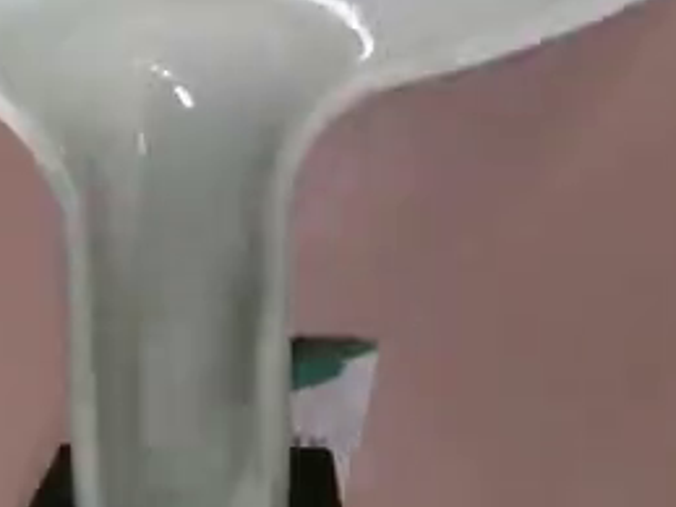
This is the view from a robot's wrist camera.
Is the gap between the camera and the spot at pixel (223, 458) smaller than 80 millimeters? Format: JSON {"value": false}
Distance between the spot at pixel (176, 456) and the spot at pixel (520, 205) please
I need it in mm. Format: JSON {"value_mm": 384}
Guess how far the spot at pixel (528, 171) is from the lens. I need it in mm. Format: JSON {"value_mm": 489}
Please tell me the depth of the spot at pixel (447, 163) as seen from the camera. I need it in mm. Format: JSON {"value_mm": 500}
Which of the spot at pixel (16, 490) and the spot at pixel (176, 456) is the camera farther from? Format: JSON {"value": "spot at pixel (16, 490)"}
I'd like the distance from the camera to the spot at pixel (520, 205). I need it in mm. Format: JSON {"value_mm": 500}
